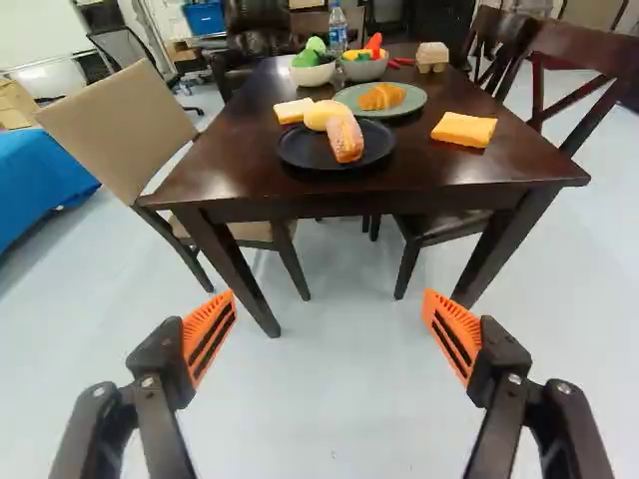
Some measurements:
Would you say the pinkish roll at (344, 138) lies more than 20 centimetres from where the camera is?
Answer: yes
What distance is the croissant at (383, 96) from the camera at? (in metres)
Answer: 0.618 metres
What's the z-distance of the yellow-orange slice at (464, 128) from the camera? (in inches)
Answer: 19.6 inches
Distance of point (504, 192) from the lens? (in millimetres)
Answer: 436 millimetres
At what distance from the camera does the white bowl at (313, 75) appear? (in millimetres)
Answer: 768 millimetres
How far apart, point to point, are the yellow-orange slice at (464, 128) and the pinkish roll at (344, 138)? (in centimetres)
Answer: 26.5 centimetres
